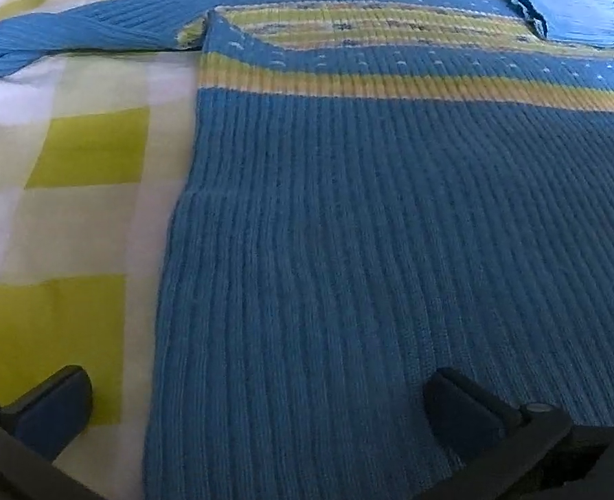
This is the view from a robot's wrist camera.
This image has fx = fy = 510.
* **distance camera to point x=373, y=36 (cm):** 28.9
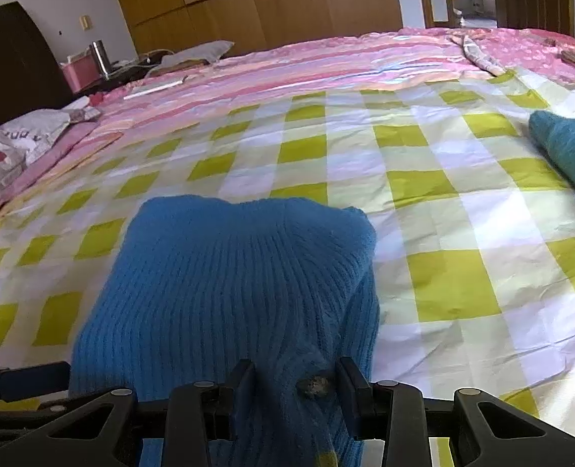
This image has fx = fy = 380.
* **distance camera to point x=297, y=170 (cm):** 38.5
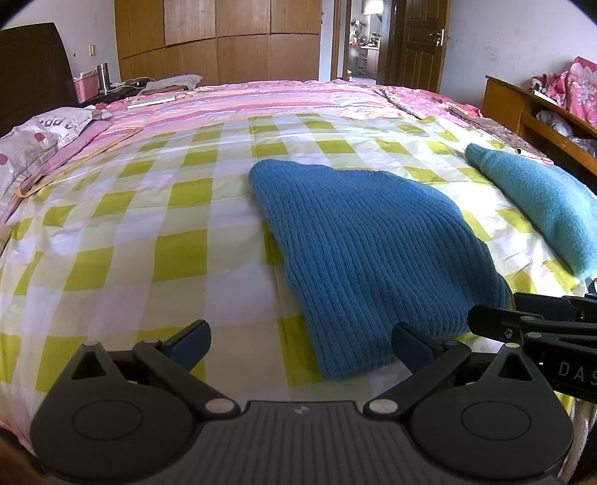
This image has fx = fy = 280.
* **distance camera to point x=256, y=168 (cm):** 29.8
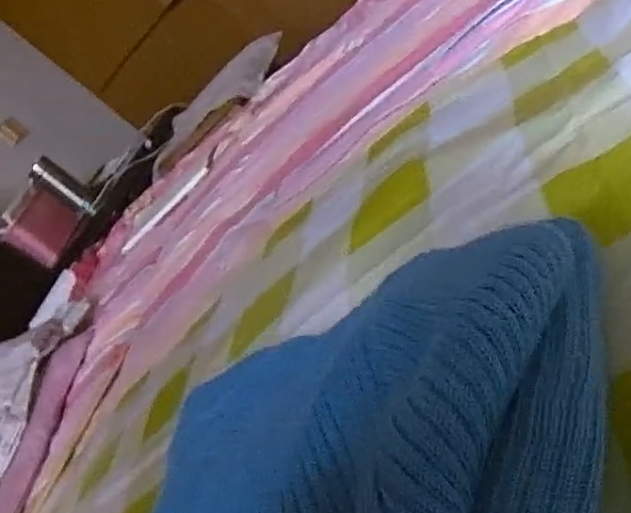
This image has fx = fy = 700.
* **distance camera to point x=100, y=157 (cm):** 226.1
